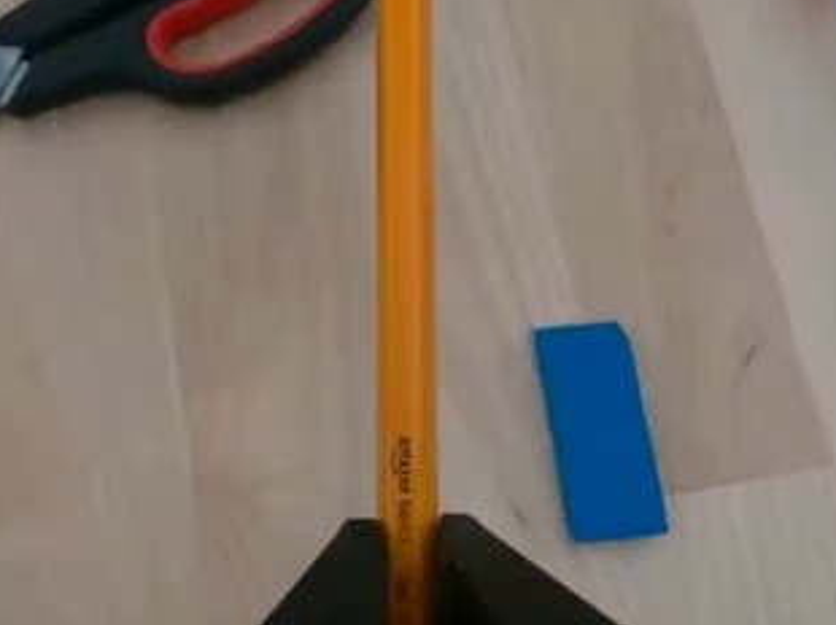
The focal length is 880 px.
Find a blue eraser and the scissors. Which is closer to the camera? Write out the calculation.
Blue eraser: at (594, 400), depth ≈ 19.3 cm
Scissors: at (84, 44), depth ≈ 21.4 cm
Comparison: 19.3 < 21.4
Closer: blue eraser
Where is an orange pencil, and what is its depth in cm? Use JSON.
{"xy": [408, 491], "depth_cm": 10.2}
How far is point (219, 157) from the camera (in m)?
0.21
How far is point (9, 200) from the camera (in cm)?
21.3
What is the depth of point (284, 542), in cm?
19.1
